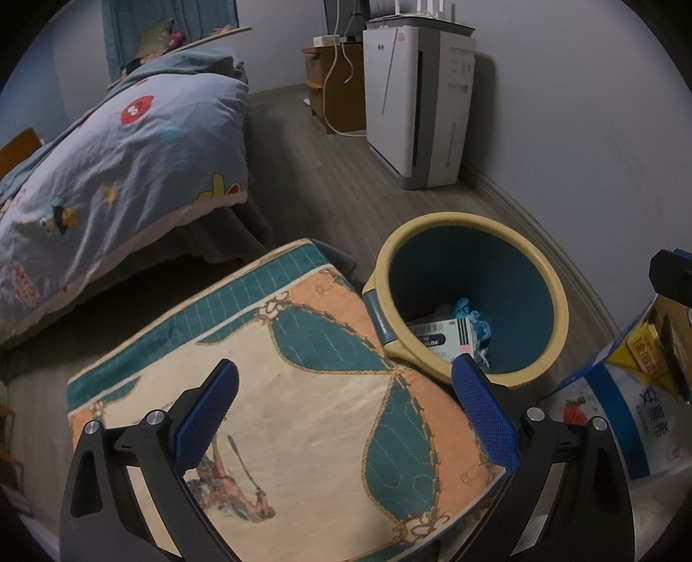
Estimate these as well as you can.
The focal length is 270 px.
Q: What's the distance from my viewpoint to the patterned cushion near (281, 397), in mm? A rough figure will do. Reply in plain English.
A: The patterned cushion near (281, 397) sits about 252 mm away.
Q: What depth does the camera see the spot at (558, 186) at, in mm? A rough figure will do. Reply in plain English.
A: Around 508 mm.
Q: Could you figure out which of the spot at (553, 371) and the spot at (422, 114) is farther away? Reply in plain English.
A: The spot at (422, 114), it's more distant.
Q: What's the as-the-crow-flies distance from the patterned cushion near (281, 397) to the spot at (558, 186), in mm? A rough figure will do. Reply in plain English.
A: Around 781 mm, point to point.
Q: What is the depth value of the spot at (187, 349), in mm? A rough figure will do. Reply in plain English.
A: Roughly 286 mm from the viewpoint.
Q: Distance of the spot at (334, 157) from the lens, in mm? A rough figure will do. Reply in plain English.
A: About 1047 mm.
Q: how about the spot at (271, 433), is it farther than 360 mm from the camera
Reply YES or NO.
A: NO
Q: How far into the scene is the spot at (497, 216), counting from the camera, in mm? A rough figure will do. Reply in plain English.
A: 765 mm, roughly.
